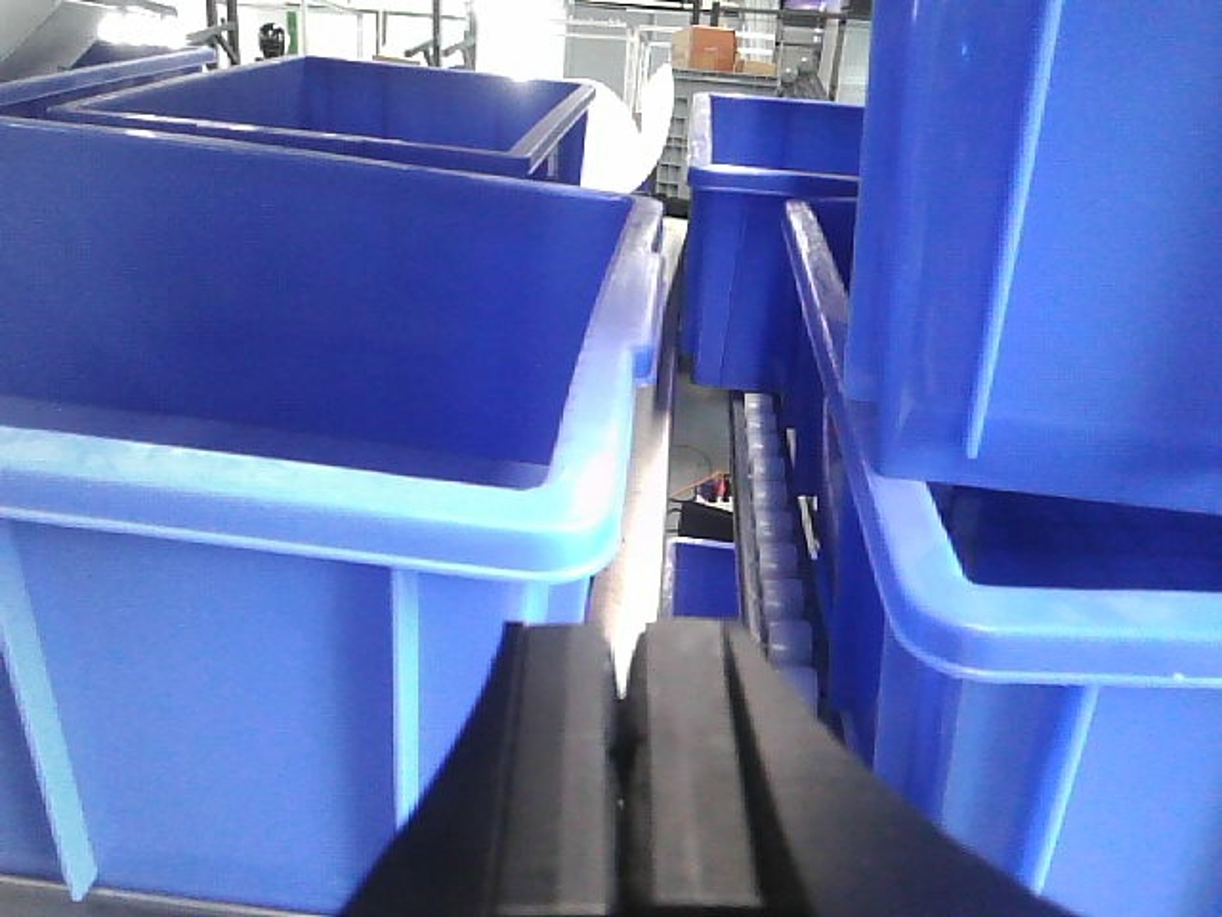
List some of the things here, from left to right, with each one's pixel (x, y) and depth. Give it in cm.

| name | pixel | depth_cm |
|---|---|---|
| blue plastic bin | [29, 98] | 76.7 |
| blue plastic bin | [291, 442] | 56.9 |
| blue plastic bin | [470, 121] | 103.7 |
| blue plastic bin | [747, 155] | 106.9 |
| blue plastic bin | [1037, 285] | 25.0 |
| blue plastic bin | [1049, 686] | 23.8 |

